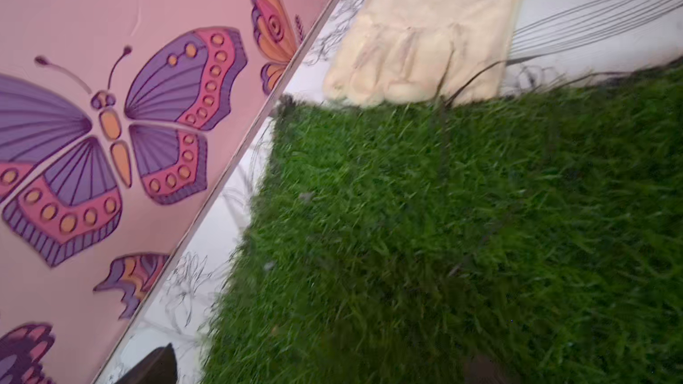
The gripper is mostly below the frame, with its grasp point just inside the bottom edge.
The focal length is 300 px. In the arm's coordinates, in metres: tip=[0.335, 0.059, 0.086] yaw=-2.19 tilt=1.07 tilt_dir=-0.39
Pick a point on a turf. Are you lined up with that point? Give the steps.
Turf: at (544, 231)
Spot straight below the gripper: (361, 376)
Gap right in the image ≈ 0.088 m
Gap up in the image ≈ 0.048 m
Image right, in the arm's axes = (cos(yaw), sin(yaw)) = (cos(-2.19), sin(-2.19)) = (-0.580, -0.814)
Image up, in the arm's axes = (-sin(yaw), cos(yaw)) = (0.814, -0.580)
Move = gap right · image right + gap up · image up = 0.088 · (-0.580, -0.814) + 0.048 · (0.814, -0.580) = (-0.012, -0.099) m
Goal = tip + move = (0.335, 0.059) + (-0.012, -0.099) = (0.323, -0.040) m
Length of the move = √((-0.012)² + (-0.099)²) = 0.100 m
Lined up (within 0.02 m)? 0.100 ≥ 0.02, so no
